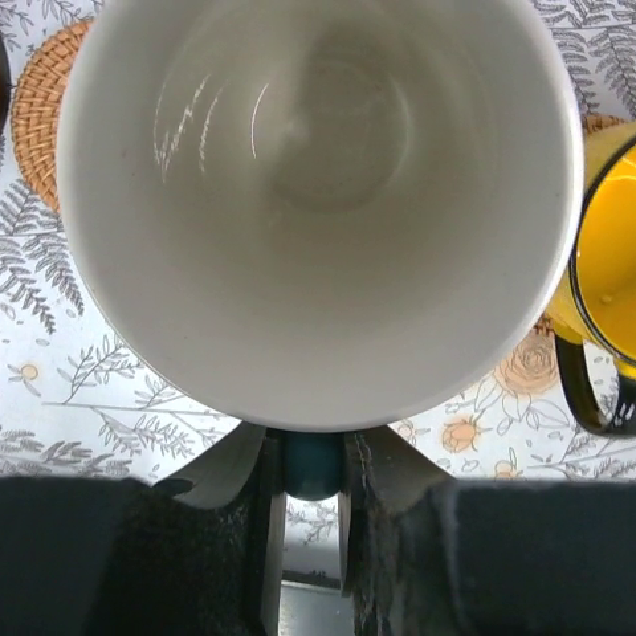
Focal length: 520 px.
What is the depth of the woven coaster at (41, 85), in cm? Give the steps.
Physical size ≈ 6.9 cm
Opposite edges: (30, 186), (56, 33)
Size in the image = √((56 − 30)² + (186 − 33)²) = 155 px
Depth = focal length × physical size ÷ size in the image = 520 × 6.9 ÷ 155 = 23.1 cm
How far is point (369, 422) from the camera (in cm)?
9.1
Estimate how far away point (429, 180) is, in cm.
11.9
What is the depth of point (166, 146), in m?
0.10
